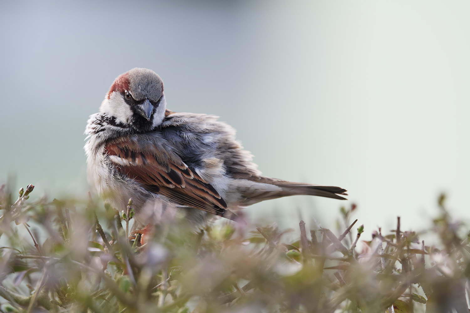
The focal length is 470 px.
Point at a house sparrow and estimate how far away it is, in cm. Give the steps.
Pixel: (173, 156)
Edge pixels: (88, 124), (342, 197)
Span in pixels = √((342 − 88)² + (197 − 124)²) = 264 px
True span ≈ 11.8 cm
Distance = focal length × true span ÷ span in pixels = 470 × 11.8 ÷ 264 = 21.0 cm
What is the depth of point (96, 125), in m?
0.226
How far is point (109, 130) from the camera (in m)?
0.221
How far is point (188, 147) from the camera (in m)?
0.214
